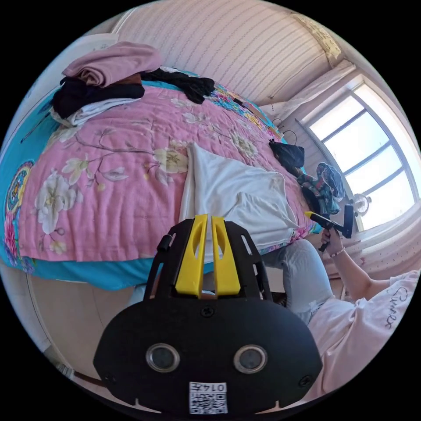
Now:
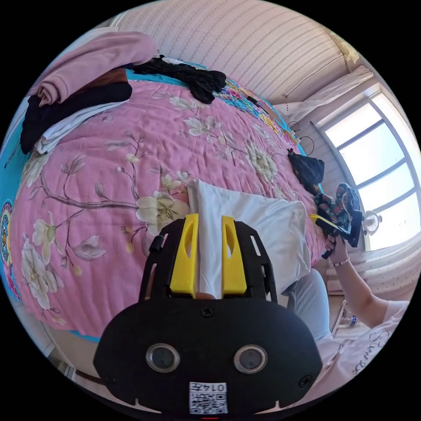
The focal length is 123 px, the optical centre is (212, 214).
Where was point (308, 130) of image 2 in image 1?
[292, 127]
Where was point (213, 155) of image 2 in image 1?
[204, 136]
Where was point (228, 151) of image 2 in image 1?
[215, 135]
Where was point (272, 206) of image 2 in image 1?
[251, 170]
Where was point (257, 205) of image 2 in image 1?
[238, 167]
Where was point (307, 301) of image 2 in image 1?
[301, 264]
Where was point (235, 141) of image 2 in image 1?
[221, 129]
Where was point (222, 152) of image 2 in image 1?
[211, 135]
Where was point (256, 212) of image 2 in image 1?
[237, 171]
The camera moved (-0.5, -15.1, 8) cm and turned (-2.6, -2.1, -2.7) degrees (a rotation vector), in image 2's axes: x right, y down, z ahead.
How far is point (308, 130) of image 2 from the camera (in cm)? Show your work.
In image 1: (292, 127)
Lens distortion: too large to triangulate
Depth by eye ≈ 128.0 cm
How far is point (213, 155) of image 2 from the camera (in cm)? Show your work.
In image 1: (204, 136)
Lens distortion: too large to triangulate
Depth by eye ≈ 30.7 cm
